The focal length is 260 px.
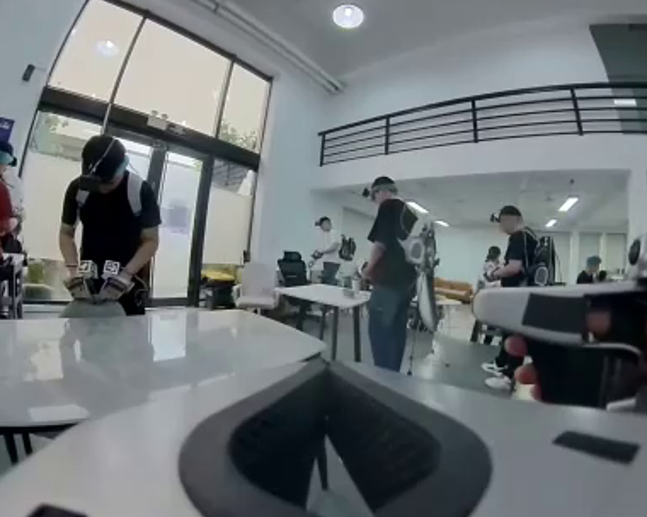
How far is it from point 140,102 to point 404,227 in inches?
151.11

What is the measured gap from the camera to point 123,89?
8.358 ft

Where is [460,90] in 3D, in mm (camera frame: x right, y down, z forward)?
(2256, -2704, 3392)

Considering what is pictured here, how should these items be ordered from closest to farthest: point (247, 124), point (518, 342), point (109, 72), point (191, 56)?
1. point (518, 342)
2. point (109, 72)
3. point (191, 56)
4. point (247, 124)

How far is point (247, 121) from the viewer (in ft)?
13.791

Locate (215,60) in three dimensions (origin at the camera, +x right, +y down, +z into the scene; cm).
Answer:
(-188.3, -339.5, 349.9)

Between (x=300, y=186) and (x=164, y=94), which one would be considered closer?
(x=164, y=94)

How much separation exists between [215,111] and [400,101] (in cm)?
327.6

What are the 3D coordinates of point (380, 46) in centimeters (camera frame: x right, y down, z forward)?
(111.4, -407.1, 395.8)

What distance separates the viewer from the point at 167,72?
116.40 inches

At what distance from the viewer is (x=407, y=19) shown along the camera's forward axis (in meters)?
3.239

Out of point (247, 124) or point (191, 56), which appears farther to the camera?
point (247, 124)

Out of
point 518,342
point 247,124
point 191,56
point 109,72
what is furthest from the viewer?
point 247,124

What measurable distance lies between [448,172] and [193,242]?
4027 mm

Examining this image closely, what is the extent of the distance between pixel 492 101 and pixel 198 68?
4.734 m

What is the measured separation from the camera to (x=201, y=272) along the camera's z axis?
3.911 meters

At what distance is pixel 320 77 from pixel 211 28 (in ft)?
7.815

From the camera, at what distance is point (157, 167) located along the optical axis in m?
3.173

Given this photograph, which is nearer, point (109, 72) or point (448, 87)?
point (109, 72)

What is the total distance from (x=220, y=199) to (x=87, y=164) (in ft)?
11.096

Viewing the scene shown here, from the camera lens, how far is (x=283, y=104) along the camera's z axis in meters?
4.400

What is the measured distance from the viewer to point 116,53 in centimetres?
232.1

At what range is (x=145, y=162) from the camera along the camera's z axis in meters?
3.027
